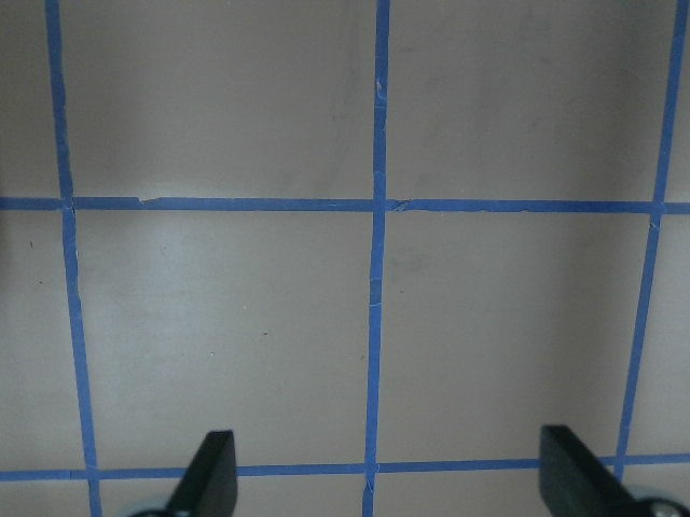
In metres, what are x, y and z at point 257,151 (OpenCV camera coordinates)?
(-0.071, -0.084, 0.395)

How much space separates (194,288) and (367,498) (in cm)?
25.1

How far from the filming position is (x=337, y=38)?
38.2 cm

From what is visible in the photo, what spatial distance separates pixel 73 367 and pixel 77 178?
159 mm

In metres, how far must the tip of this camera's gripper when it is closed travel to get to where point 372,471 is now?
0.330

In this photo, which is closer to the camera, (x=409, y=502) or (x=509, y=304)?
(x=509, y=304)

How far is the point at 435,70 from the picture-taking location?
15.41 inches

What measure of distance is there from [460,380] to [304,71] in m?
0.293

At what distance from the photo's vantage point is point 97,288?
1.336ft

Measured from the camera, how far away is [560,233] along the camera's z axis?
425mm

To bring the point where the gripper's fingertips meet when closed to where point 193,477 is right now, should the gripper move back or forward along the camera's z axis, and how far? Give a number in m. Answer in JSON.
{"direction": "back", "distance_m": 0.042}

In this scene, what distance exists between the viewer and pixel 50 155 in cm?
38.2

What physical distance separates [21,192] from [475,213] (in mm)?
361

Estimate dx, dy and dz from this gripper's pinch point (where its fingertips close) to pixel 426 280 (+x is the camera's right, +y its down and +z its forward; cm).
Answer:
(5.5, -3.9, 26.6)

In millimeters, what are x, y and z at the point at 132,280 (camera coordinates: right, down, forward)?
(-175, 18, 408)

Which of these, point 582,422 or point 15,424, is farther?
point 582,422

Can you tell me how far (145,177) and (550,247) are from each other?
0.337 m

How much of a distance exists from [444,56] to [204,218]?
22.8 centimetres

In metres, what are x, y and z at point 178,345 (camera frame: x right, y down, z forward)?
(-0.142, 0.073, 0.423)

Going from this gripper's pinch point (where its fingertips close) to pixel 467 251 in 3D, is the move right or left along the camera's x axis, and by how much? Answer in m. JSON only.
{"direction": "right", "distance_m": 0.090}

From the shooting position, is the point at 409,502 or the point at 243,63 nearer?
the point at 243,63

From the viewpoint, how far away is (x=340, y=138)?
397 millimetres

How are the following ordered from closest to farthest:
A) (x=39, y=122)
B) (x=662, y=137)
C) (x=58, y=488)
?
(x=39, y=122) → (x=662, y=137) → (x=58, y=488)

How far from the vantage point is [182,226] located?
0.402m

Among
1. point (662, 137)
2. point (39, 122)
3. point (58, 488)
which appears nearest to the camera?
point (39, 122)

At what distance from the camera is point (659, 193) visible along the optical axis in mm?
424

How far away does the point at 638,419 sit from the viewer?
0.468 m
